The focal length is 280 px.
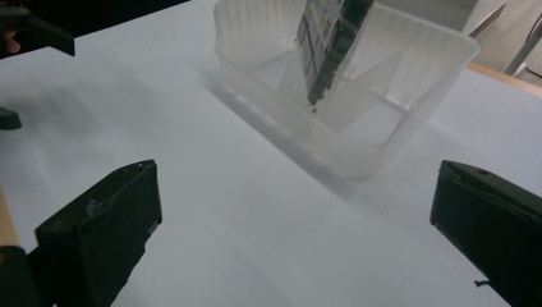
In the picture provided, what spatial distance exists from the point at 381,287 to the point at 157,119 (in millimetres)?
273

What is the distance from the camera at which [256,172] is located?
0.871 feet

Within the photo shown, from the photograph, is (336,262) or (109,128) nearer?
(336,262)

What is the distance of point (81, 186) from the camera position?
0.257m

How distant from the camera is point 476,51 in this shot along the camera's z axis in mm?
234

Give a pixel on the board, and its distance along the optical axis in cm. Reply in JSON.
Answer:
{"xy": [329, 41], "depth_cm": 23.9}

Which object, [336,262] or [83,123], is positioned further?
[83,123]

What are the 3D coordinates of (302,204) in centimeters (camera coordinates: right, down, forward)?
(2.8, 4.4, 24.3)

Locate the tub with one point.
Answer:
(409, 128)

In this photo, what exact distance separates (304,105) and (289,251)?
17.0 cm

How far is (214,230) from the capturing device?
0.751 feet

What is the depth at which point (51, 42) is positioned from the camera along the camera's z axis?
0.272 metres

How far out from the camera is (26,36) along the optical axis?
270 millimetres

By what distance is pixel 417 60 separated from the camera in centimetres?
28.4

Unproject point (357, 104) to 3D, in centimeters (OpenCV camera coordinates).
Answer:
(9.0, -5.1, 28.9)

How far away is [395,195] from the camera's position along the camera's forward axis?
0.807 feet

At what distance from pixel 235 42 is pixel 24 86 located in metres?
0.280

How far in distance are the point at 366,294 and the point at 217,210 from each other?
0.132 metres

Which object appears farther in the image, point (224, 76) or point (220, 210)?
point (224, 76)
